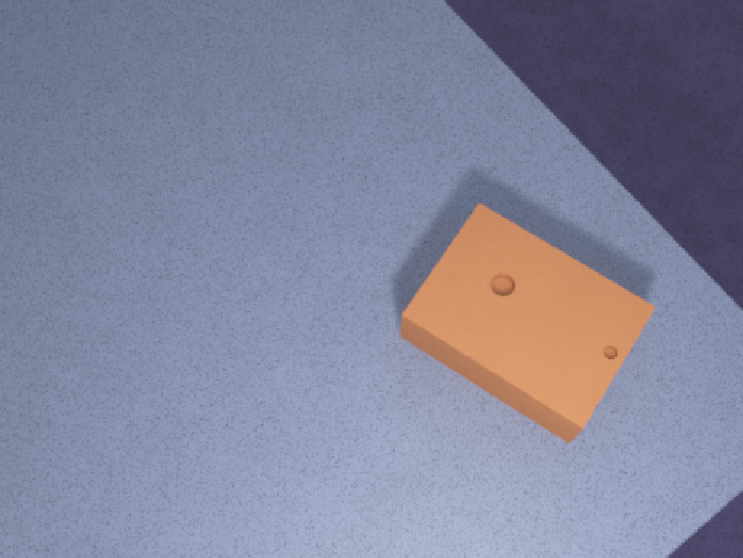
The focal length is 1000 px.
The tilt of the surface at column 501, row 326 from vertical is 90 deg.
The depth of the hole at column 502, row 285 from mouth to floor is 1.2 centimeters.
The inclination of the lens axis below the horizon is 69 deg.
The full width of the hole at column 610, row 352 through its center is 1.5 centimeters.
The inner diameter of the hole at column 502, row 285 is 2.5 centimeters.
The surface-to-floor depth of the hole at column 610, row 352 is 0.8 centimeters.
